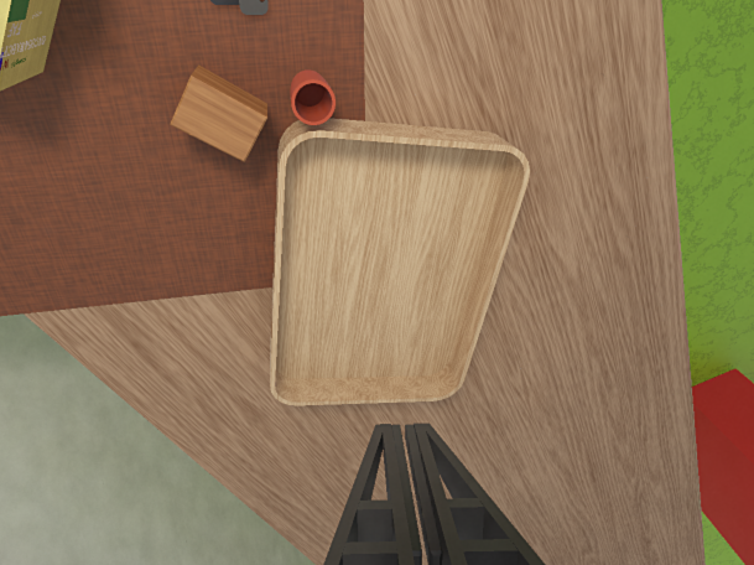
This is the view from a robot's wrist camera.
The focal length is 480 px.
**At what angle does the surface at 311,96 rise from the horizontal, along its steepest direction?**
0°

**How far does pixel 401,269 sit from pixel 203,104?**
23 cm

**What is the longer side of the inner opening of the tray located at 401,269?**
27 cm

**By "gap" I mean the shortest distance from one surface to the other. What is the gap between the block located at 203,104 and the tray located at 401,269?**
2 cm

